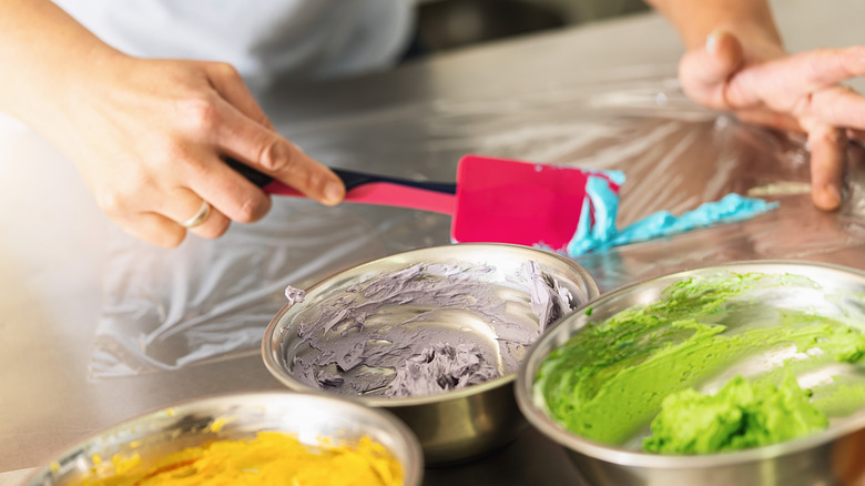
the red silicone spatula physical width (inches): 1.9
real length of the metal mixing bowl at <461, 406> (inches): 5.5
true length of the bowl of gray frosting at <428, 336> (inches): 6.3
